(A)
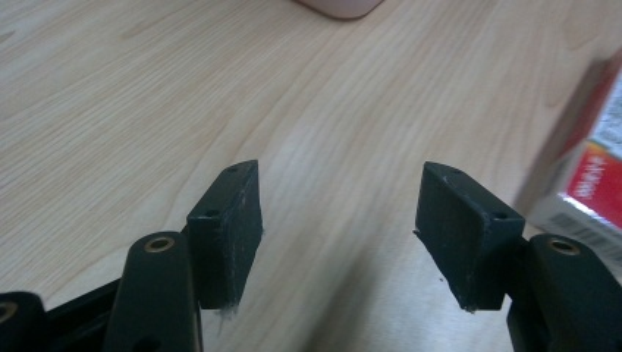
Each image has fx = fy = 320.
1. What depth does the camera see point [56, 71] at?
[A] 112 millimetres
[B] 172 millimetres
[B]
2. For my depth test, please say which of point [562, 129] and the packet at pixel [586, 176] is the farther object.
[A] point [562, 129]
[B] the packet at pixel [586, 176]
[A]
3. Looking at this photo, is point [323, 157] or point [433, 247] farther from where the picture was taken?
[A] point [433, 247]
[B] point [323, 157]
[B]
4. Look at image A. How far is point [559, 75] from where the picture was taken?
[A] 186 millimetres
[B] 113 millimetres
[A]
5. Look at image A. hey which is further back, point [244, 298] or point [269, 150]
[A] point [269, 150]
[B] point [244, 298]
[A]
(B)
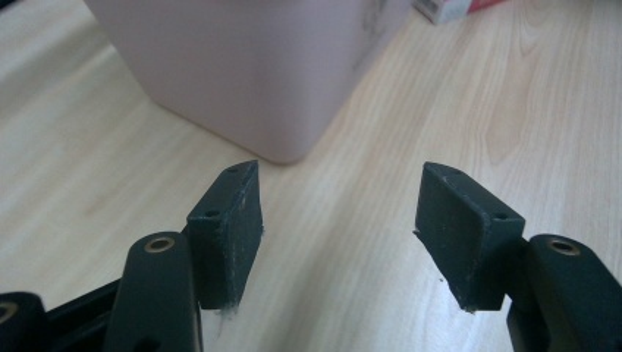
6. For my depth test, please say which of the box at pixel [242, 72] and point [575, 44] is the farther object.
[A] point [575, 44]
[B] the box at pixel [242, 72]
[A]
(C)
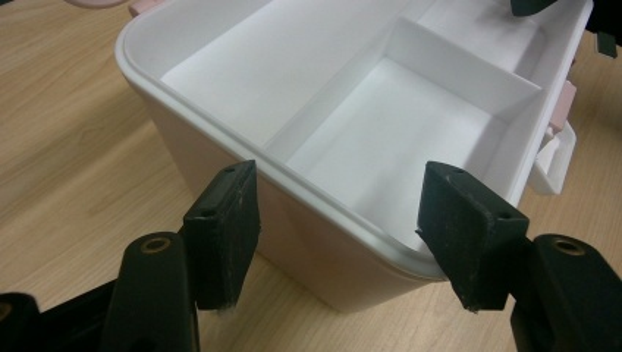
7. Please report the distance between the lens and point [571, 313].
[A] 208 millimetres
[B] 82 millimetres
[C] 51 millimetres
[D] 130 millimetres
[C]
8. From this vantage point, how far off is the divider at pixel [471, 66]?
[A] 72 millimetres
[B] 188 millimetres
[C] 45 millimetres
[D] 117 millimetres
[B]
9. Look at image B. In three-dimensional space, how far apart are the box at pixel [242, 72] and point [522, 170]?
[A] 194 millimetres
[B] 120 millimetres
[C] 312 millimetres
[A]
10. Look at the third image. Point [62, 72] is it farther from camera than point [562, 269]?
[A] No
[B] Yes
[B]
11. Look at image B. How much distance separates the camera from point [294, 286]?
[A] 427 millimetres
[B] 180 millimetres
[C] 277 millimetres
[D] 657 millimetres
[B]
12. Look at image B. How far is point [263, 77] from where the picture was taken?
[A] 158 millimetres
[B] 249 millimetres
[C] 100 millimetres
[A]
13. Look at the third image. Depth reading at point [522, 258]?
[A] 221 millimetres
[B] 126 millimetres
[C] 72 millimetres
[C]
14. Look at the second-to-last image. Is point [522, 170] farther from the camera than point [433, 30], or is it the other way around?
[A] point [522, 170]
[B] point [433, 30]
[B]
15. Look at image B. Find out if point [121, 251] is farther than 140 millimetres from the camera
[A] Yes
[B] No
[A]
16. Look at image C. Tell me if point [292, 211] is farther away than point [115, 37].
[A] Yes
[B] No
[B]
